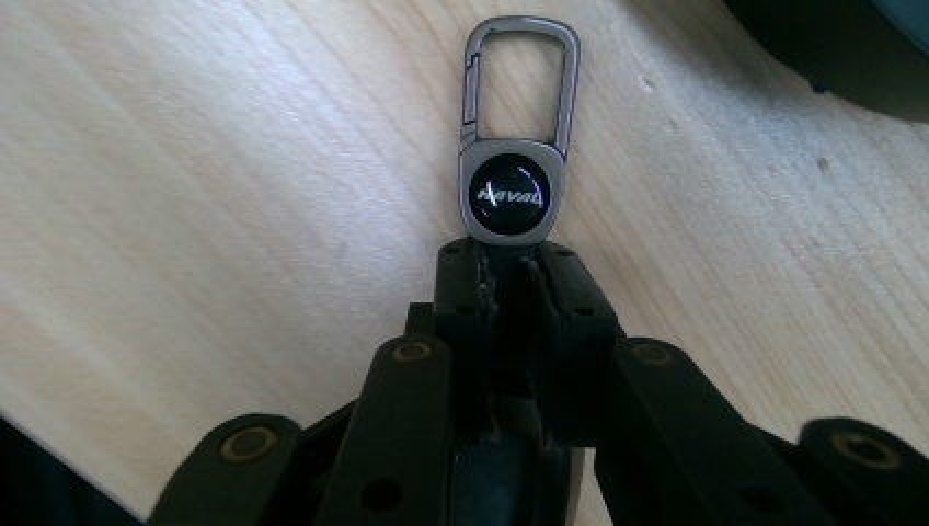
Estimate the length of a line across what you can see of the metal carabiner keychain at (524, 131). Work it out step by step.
Real size ≈ 2.1 cm
Edge pixels: (463, 127), (568, 134)
Apparent size = √((568 - 463)² + (134 - 127)²) = 105 px
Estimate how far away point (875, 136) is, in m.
0.095
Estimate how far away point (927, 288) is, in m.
0.105
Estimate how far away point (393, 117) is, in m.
0.098
